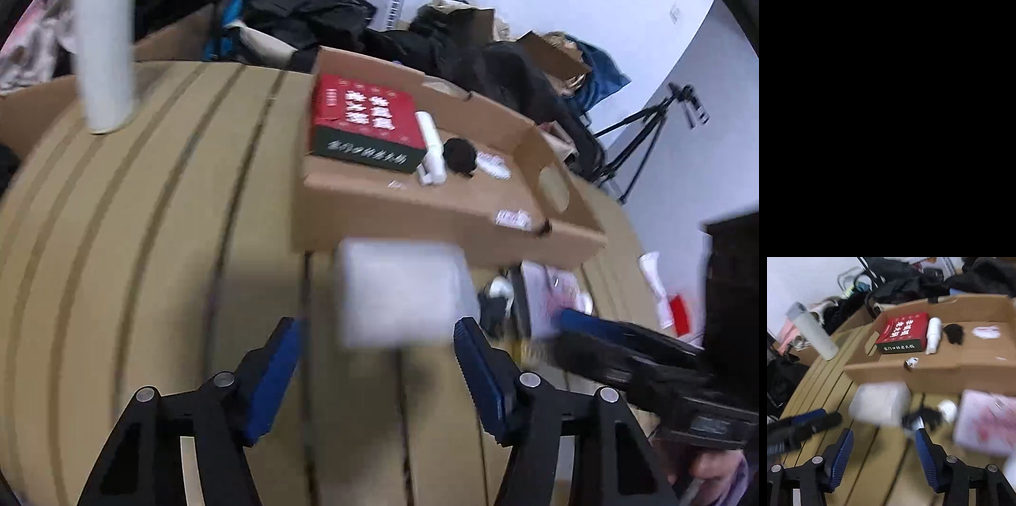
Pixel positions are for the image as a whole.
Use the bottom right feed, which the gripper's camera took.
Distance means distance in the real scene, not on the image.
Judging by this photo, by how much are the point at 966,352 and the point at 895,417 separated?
6.86 inches

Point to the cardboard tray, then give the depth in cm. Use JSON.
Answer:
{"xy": [935, 374], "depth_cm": 19.0}

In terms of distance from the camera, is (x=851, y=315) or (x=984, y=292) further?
(x=851, y=315)

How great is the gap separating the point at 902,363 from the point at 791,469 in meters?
0.168

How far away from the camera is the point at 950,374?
17.9 cm

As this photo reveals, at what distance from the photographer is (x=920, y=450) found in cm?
9.9

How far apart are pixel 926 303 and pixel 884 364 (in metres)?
0.208

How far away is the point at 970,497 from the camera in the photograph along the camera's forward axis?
11.2cm

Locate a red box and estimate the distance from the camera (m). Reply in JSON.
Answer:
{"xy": [903, 331], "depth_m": 0.306}

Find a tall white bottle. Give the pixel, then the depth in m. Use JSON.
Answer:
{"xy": [813, 331], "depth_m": 0.385}

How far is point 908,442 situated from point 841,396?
7.53 inches

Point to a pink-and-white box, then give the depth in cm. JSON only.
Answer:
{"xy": [995, 424], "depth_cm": 13.9}

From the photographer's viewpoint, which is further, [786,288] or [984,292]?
[786,288]

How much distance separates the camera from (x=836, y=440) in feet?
0.799

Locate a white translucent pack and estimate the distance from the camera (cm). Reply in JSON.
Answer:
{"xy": [879, 403], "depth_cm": 20.5}

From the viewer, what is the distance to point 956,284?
0.495 metres

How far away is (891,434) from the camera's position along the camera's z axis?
209 millimetres

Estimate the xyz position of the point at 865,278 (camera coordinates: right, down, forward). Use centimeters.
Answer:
(-15.5, -65.9, 76.1)

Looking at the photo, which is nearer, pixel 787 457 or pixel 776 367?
pixel 787 457

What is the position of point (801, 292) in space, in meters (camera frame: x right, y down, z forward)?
(-0.848, -0.895, 1.044)

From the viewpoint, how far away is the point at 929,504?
125 millimetres

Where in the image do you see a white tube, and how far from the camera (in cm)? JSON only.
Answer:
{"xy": [934, 336], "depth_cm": 27.3}

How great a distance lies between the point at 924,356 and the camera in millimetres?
280
